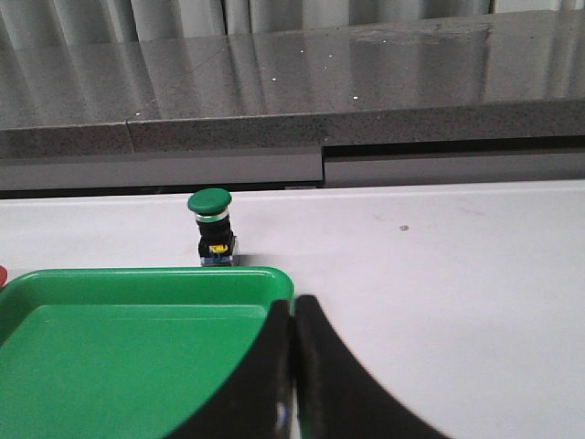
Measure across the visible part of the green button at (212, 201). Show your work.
True size ≈ 3.6 cm
Edges: (188, 201), (230, 201)
Size in pixels = 230 − 188 = 42 px
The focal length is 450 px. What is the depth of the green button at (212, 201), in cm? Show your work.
Depth = focal length × true size / size in pixels = 450 × 3.6 / 42 = 38.6 cm
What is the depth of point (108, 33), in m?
1.09
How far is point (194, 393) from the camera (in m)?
0.31
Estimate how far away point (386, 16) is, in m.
1.01
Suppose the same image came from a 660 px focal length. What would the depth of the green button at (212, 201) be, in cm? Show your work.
Depth = focal length × true size / size in pixels = 660 × 3.6 / 42 = 56.6 cm
